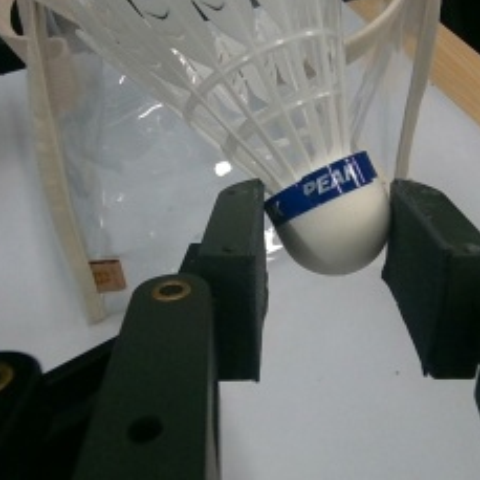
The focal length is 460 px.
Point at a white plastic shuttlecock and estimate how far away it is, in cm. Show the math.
Position in the image: (229, 45)
Edge pixels: (207, 137), (341, 10)
Size in pixels = sqrt((341 - 207)**2 + (137 - 10)**2) = 185 px
Actual size ~ 4.0 cm
Depth = focal length * actual size / size in pixels = 460 * 4.0 / 185 = 9.9 cm
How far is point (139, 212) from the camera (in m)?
0.36
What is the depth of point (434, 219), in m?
0.09
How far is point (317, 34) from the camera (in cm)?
9.6
